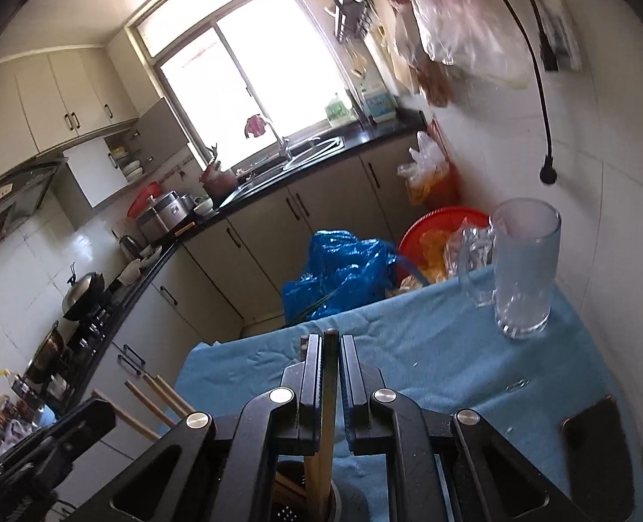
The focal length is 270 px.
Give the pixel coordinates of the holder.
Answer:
[331,518]

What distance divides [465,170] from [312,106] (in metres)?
1.162

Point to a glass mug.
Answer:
[523,267]

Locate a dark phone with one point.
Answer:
[593,434]

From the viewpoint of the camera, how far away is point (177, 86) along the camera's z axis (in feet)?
4.790

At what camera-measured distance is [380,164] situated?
1.151 meters

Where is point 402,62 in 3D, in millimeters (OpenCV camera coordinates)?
(243, -611, 632)

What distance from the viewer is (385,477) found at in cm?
20.7

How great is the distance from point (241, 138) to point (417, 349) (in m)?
1.828

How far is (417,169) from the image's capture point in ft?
3.094

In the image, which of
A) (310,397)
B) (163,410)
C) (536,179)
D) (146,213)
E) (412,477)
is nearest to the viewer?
(412,477)

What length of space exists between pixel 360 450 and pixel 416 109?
131.2cm

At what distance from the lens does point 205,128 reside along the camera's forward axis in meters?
1.655

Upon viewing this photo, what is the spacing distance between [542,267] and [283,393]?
26.5 cm

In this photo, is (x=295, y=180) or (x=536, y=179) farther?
(x=295, y=180)

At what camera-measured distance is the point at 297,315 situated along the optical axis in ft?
2.380

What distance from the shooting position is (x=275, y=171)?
1.461 metres

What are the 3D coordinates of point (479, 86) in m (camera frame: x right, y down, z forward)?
(0.362, -0.413, 0.447)

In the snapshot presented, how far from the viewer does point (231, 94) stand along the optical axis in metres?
1.523

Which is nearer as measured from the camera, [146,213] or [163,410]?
[163,410]
